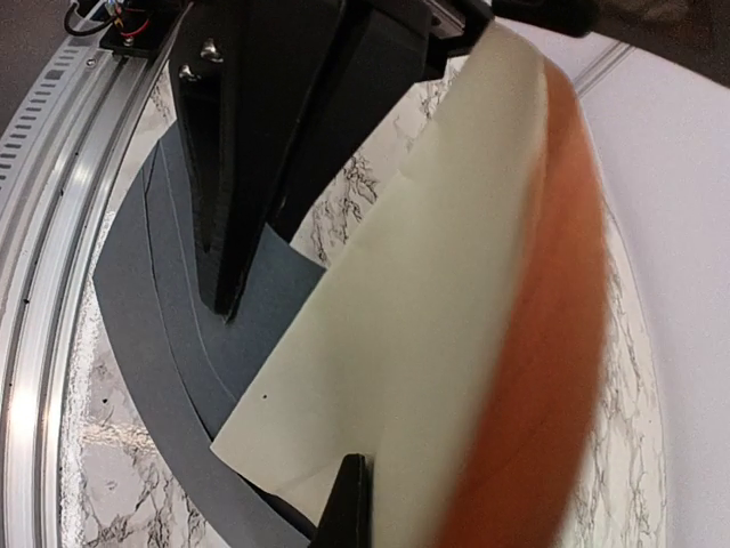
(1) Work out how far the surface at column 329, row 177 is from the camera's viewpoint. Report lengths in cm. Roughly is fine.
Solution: It's roughly 9 centimeters from the lens.
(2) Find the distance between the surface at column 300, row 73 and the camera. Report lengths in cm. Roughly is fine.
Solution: 7 centimeters, roughly.
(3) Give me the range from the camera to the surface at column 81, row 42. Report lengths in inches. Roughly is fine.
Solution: That's 12 inches.
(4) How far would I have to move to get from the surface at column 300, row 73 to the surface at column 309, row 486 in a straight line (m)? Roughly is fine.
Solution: Approximately 0.10 meters.
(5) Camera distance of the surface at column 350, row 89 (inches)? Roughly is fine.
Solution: Depth: 3 inches.
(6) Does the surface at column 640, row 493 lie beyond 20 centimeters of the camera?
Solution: Yes
